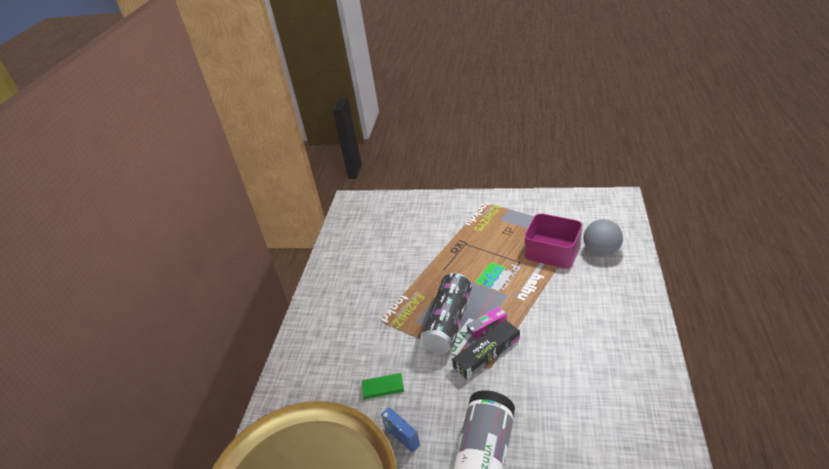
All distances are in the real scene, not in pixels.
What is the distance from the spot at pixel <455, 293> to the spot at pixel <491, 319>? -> around 7 centimeters
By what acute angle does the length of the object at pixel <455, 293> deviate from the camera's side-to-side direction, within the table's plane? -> around 73 deg
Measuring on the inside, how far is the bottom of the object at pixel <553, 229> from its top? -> around 5 centimeters
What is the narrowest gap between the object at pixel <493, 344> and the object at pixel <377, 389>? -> around 8 centimeters
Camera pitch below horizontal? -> around 39 deg
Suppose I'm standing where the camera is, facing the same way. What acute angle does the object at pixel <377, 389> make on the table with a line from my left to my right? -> around 8 deg
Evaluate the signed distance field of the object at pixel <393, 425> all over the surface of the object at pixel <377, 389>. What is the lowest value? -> around 5 centimeters
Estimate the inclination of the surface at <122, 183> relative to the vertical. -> around 0 deg
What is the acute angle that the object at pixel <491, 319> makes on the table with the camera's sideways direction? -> around 31 deg
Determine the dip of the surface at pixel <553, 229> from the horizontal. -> around 90 deg
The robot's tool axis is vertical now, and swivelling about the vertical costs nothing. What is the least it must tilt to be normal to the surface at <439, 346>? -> around 90 deg
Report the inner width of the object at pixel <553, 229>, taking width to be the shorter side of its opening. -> around 7 centimeters
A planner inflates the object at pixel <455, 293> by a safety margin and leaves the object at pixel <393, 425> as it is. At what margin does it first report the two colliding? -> around 12 centimeters
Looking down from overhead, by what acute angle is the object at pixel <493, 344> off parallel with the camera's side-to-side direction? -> around 38 deg
